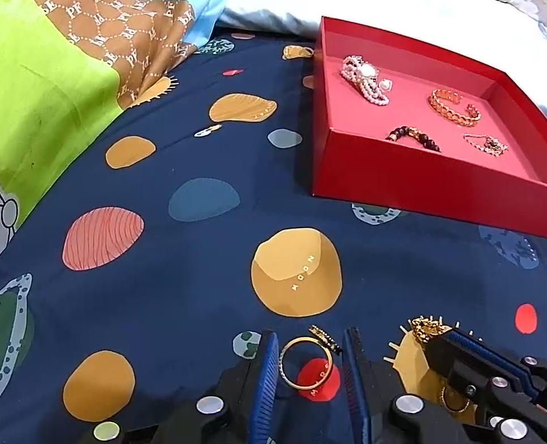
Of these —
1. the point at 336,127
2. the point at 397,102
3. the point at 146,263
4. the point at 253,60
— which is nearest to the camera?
the point at 146,263

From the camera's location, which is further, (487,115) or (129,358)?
(487,115)

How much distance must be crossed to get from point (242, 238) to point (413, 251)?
0.321 feet

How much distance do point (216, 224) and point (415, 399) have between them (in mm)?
138

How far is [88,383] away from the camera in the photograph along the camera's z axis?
0.12 meters

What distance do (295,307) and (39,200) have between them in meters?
0.17

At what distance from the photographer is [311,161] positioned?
0.753ft

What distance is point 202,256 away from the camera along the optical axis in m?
0.17

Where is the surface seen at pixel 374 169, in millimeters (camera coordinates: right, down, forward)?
(56, -30, 186)

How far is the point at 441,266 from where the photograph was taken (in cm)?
18.4

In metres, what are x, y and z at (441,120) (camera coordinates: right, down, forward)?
(0.161, -0.102, 0.301)

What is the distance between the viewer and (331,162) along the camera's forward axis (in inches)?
7.30

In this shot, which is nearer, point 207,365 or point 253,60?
point 207,365

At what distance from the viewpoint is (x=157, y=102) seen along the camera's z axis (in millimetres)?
266

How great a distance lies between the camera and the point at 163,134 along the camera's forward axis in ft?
0.77

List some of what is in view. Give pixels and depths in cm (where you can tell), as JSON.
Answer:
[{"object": "red tray", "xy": [449, 193], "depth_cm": 19.2}, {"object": "gold ring", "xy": [304, 362]}, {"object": "chain", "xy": [427, 325]}]

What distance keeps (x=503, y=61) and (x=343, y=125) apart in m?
0.38

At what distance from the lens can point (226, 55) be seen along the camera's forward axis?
33.6 centimetres
